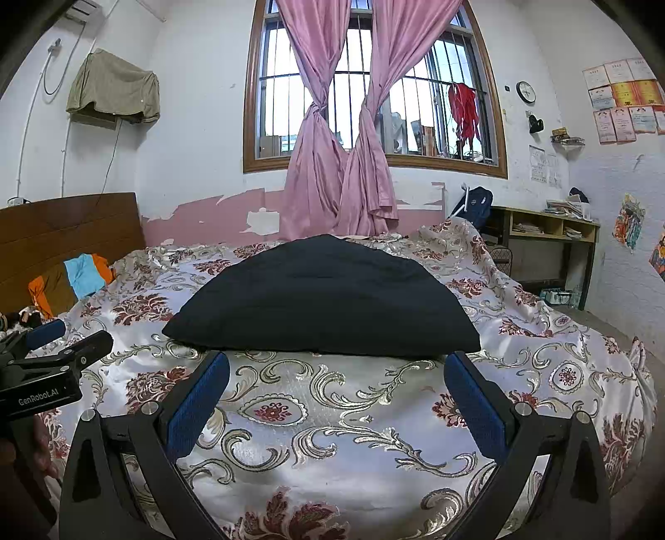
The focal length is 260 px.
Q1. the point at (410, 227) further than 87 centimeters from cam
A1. yes

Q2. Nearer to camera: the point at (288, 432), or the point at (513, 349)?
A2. the point at (288, 432)

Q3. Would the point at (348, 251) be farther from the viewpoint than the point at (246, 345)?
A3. yes

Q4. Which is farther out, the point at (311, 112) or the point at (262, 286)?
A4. the point at (311, 112)

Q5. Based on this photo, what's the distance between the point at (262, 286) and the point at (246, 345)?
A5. ~9.6 centimeters

